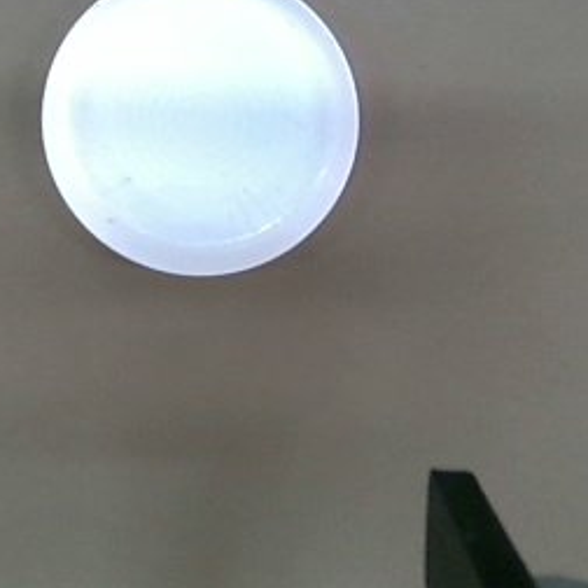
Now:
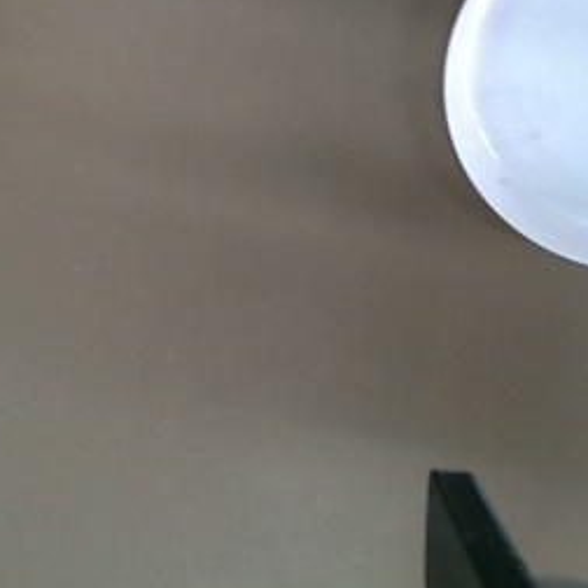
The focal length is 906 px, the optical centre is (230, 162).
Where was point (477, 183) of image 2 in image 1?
[90, 227]
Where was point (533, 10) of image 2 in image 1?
[104, 83]
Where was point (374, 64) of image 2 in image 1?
out of view
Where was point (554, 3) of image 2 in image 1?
[119, 75]
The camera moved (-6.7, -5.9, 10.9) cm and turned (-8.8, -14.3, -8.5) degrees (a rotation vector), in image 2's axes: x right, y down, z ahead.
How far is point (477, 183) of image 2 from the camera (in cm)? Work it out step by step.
Match in image 1: (90, 227)
Lens distortion: small
Without the rotation = (90, 227) rotated by (8.8, 14.3, 8.5) degrees = (319, 83)
Disparity in x = 319 - 477 = -158 px
Pixels from centre = 319 - 230 = 89 px
Depth = (focal length · move right - pixels from centre · move ahead) / disparity = (906 · (-6.7) - 89 · 10.9) / (-158) = (-6070.2 - 970.1) / (-158) = -7040.3 / (-158) = 44.6 cm
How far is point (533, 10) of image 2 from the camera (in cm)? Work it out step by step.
Match in image 1: (104, 83)
Lens distortion: small
Without the rotation = (104, 83) rotated by (8.8, 14.3, 8.5) degrees = (355, -62)
Disparity in x = 355 - 533 = -178 px
Pixels from centre = 355 - 230 = 125 px
Depth = (focal length · move right - pixels from centre · move ahead) / disparity = (906 · (-6.7) - 125 · 10.9) / (-178) = (-6070.2 - 1362.5) / (-178) = -7432.7 / (-178) = 41.8 cm
